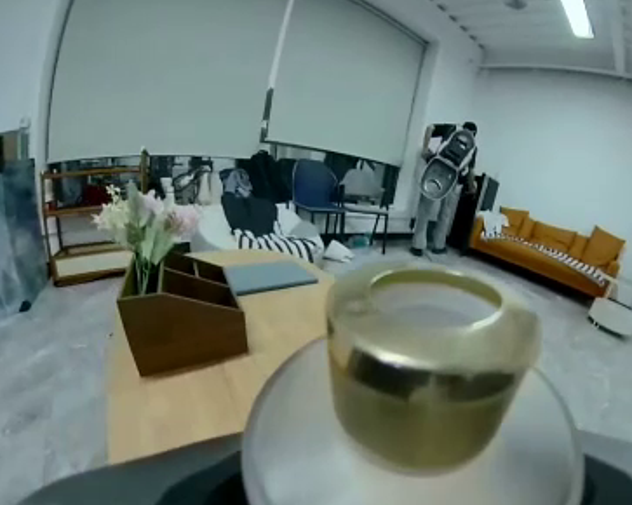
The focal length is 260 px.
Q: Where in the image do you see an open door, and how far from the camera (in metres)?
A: Open door not visible
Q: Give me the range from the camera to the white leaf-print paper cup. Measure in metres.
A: Not in frame
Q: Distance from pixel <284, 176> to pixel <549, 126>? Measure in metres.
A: 2.95 m
